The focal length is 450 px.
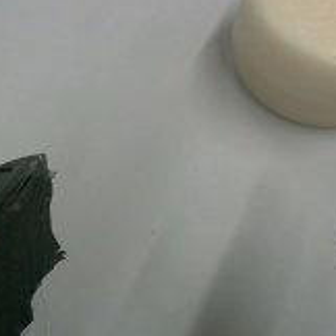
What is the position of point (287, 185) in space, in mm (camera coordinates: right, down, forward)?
(41, 6, 156)

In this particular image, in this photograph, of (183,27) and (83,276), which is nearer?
(83,276)

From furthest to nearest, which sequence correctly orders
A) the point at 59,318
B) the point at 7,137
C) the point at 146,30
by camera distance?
the point at 146,30
the point at 7,137
the point at 59,318

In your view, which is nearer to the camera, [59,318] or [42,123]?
[59,318]

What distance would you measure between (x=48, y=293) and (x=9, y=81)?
0.275 feet

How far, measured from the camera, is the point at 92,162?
15.8 centimetres

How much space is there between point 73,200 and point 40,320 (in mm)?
40

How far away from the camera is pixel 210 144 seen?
0.535 feet

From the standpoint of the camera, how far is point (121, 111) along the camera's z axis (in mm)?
168

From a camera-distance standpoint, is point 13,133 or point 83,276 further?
point 13,133

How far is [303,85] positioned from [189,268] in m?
0.07

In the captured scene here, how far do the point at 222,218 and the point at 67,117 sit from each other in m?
0.07

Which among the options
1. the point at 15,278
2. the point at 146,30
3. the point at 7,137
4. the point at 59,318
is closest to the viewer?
the point at 15,278

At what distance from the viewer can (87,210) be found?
0.493 ft

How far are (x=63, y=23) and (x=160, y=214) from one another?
94 millimetres

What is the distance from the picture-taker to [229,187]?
0.15 meters

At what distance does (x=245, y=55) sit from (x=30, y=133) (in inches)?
3.20

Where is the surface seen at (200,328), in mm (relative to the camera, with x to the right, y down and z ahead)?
(9, 48, 134)

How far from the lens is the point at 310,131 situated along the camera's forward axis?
16.6 centimetres

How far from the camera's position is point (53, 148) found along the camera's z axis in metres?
0.16

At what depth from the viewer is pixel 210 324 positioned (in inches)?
5.31

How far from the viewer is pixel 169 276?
0.14 m

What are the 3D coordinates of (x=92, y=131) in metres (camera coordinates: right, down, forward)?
(-0.028, -0.013, 0.164)
